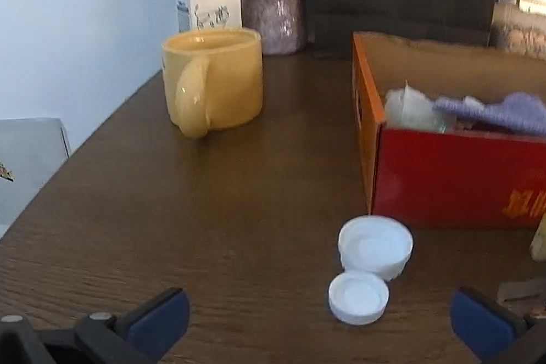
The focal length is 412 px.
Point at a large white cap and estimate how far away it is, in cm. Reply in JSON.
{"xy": [375, 247], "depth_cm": 22.2}
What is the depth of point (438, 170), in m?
0.232
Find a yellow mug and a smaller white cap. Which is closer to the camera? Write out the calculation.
Yellow mug: at (213, 78), depth ≈ 33.6 cm
Smaller white cap: at (358, 296), depth ≈ 20.0 cm
Compare the depths: 20.0 < 33.6
Answer: smaller white cap
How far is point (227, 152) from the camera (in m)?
0.336
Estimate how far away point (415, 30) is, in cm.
54.6
